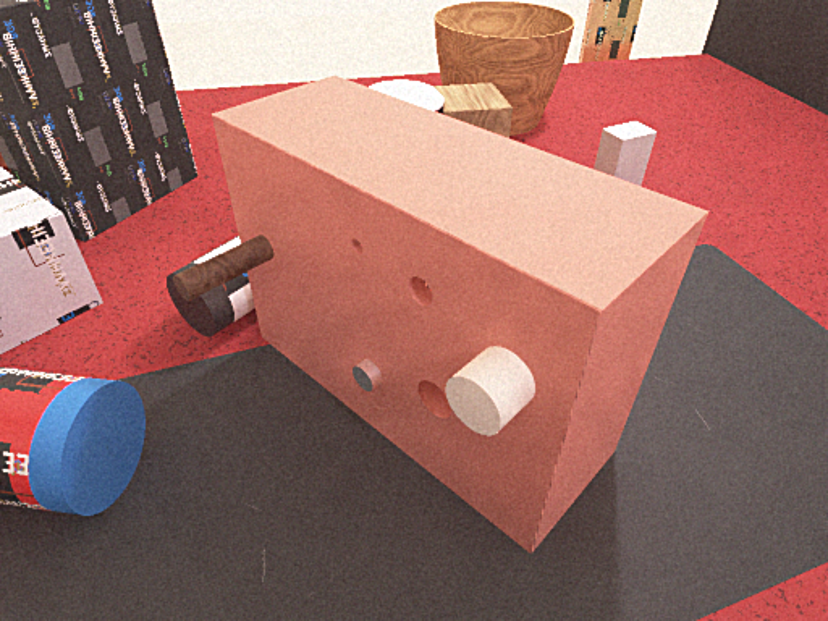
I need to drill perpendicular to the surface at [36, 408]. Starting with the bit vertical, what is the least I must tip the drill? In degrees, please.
About 9 deg.

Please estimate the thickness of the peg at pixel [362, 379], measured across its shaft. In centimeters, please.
About 1.5 cm.

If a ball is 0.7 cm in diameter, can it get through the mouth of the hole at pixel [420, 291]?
Yes.

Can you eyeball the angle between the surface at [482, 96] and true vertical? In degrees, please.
About 90 deg.

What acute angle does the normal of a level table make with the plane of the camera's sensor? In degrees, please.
About 41 deg.

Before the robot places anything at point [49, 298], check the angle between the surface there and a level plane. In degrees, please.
About 90 deg.

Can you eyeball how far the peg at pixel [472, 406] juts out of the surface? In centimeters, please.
About 2.1 cm.

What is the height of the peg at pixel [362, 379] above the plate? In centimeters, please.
About 0.7 cm.

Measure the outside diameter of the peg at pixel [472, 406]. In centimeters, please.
About 2.5 cm.

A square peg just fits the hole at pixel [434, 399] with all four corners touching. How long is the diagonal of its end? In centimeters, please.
About 2.0 cm.

